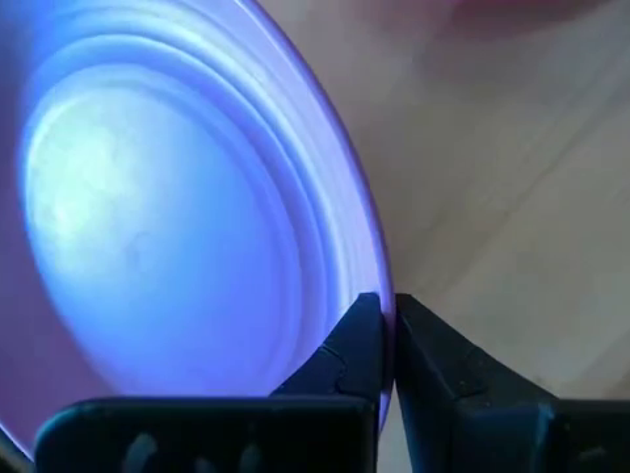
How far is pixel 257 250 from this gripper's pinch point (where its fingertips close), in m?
0.051

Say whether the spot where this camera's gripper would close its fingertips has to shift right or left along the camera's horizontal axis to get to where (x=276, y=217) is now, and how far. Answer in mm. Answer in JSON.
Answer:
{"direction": "left", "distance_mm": 31}

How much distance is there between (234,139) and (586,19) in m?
0.132

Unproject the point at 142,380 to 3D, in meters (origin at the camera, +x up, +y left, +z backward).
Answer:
(-0.056, 0.067, -0.171)

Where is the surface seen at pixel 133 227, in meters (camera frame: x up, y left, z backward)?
(0.003, 0.065, -0.158)

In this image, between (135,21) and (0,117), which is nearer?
(135,21)

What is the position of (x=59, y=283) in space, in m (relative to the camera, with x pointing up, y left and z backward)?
(-0.019, 0.102, -0.179)

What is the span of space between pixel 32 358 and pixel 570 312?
22.1 centimetres

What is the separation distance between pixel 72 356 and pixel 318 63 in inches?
6.13

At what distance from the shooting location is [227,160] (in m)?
0.134

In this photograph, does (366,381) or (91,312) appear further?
(91,312)

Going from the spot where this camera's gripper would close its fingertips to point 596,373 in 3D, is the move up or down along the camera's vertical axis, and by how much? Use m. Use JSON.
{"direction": "down", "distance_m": 0.037}

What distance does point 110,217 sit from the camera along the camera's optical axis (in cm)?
16.1

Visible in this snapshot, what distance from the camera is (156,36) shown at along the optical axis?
126mm

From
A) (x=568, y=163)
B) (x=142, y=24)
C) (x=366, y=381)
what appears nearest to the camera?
(x=366, y=381)

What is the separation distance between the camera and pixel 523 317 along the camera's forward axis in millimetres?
168

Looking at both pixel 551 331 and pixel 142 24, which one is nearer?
pixel 142 24

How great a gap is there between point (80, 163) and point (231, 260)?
2.66 inches

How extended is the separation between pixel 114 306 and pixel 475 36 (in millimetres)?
172

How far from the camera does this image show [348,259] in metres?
0.117

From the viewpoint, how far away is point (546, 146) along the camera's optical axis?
155mm

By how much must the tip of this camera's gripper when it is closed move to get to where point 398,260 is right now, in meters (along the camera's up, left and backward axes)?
(0.010, -0.015, -0.068)

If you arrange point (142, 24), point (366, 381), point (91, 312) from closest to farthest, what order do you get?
point (366, 381), point (142, 24), point (91, 312)

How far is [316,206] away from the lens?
0.120 metres

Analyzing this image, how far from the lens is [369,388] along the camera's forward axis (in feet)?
0.199

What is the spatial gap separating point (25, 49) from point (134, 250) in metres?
0.074

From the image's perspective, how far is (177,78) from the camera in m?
0.131
